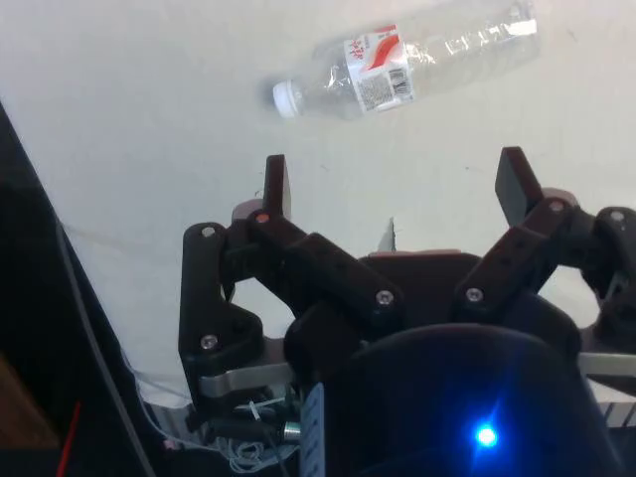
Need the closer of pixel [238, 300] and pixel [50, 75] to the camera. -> Pixel [50, 75]
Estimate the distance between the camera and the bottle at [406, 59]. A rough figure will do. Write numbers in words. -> Four hundred ninety-two millimetres
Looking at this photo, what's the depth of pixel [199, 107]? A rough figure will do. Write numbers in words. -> Five hundred eighty-four millimetres
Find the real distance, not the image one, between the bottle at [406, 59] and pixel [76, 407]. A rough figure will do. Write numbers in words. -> Nine hundred fifty millimetres
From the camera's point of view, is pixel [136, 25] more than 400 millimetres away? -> Yes
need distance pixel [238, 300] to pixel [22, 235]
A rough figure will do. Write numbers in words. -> Nine hundred fifty millimetres
